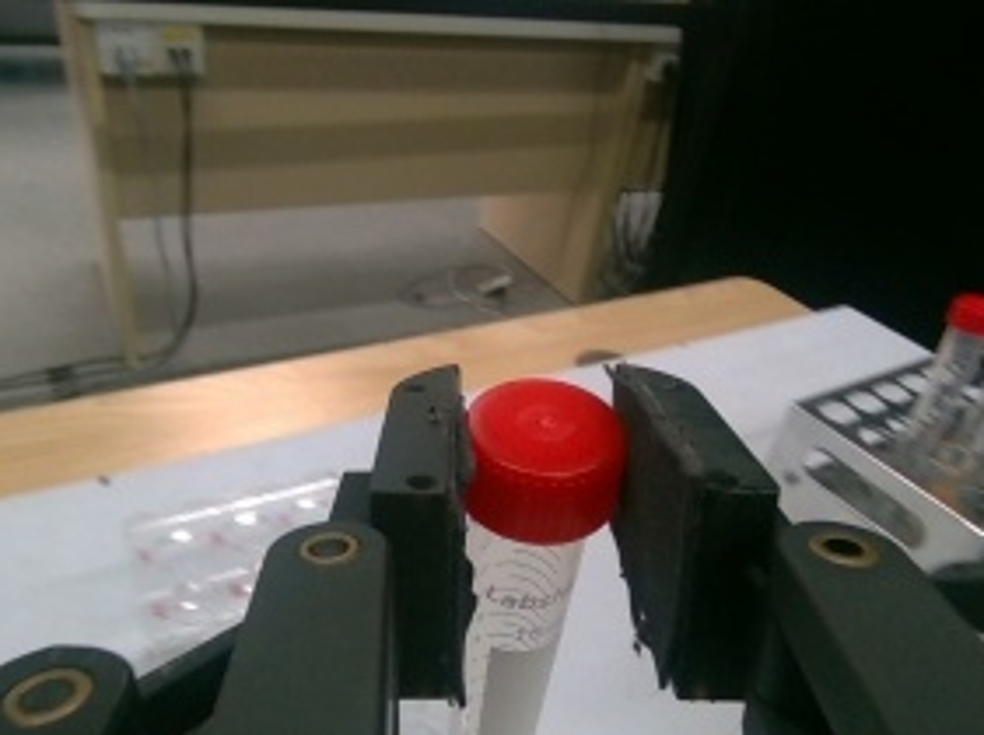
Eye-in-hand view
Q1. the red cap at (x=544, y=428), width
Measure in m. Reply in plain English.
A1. The breadth of the red cap at (x=544, y=428) is about 0.019 m.

